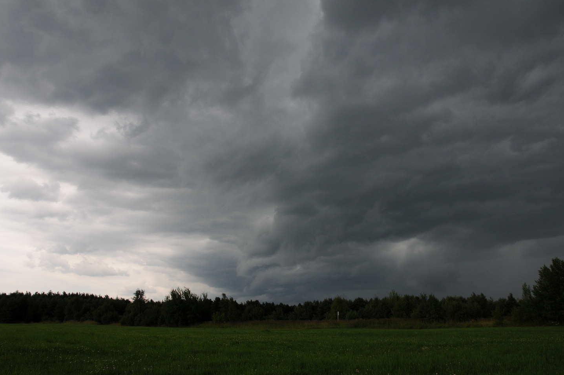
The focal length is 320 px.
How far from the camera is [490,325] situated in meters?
56.4

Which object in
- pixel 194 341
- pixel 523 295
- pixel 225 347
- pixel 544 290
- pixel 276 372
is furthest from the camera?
pixel 523 295

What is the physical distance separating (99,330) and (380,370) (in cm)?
3649

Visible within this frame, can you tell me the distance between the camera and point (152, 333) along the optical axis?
94.8 feet

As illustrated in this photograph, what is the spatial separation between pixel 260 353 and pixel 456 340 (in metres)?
14.5

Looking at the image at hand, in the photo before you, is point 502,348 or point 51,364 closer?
point 51,364

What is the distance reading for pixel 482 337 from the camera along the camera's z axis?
23869 millimetres

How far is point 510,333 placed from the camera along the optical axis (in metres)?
27.9

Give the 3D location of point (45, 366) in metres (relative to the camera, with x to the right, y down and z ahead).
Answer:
(-7.98, 6.07, 10.85)

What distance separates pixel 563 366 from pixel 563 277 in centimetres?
7239

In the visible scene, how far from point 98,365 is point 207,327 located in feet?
202

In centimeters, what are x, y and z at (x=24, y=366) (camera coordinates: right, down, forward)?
(-845, 593, 1059)

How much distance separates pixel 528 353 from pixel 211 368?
12.5 metres

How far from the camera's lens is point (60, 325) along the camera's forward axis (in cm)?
6023

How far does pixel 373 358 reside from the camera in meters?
12.1

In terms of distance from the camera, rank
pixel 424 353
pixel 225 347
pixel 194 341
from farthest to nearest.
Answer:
pixel 194 341 > pixel 225 347 > pixel 424 353

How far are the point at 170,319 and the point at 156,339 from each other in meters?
66.6

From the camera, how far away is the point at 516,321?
60.2m

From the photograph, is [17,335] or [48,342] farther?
[17,335]

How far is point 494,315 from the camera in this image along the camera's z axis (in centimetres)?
6263

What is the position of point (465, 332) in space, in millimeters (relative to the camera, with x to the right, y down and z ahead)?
(19427, 15384, 32717)

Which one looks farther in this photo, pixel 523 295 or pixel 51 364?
pixel 523 295

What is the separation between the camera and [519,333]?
1101 inches
